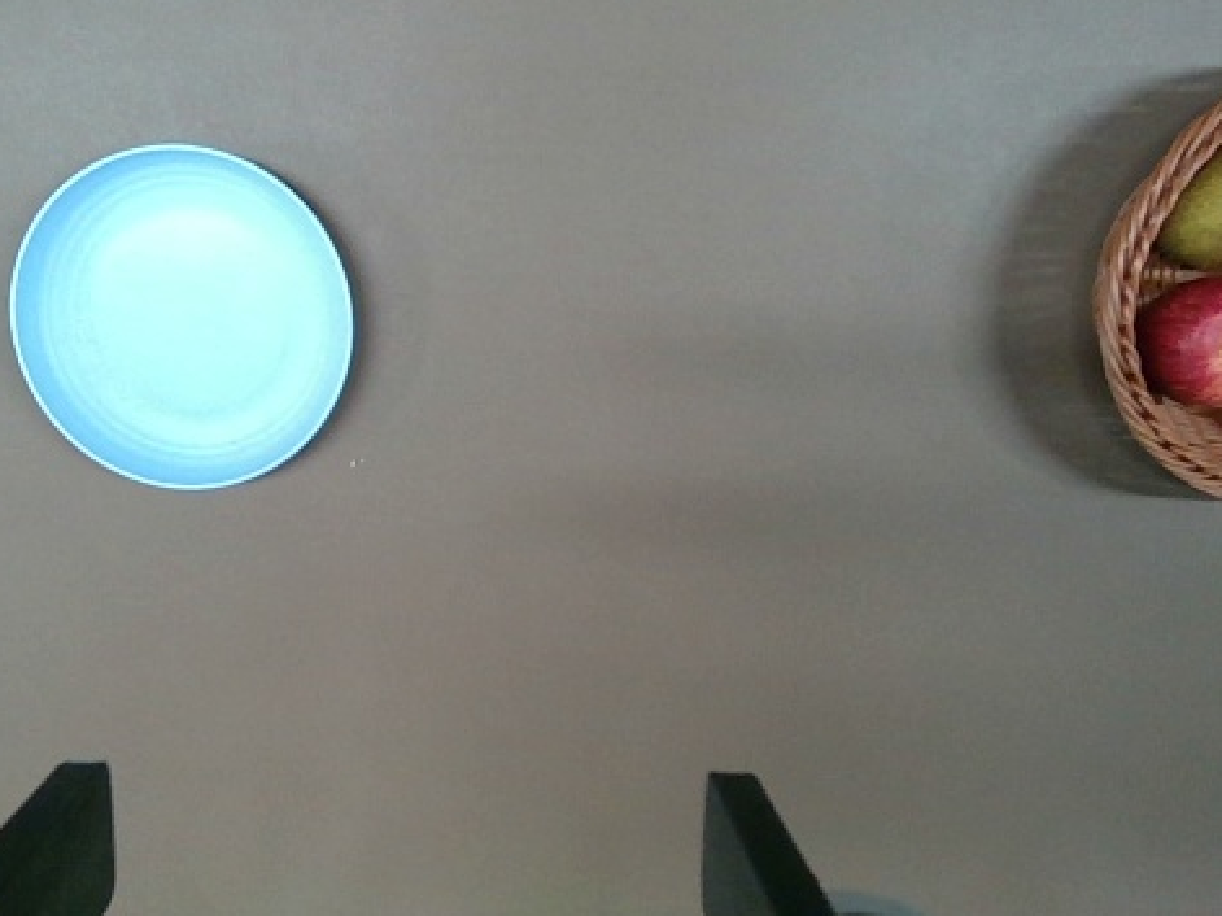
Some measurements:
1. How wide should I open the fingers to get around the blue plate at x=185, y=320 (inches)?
approximately 7.8in
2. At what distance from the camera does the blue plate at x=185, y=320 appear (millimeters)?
approximately 597mm
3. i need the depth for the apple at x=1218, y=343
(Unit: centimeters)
approximately 52.8cm
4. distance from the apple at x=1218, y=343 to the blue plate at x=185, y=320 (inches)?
approximately 22.4in
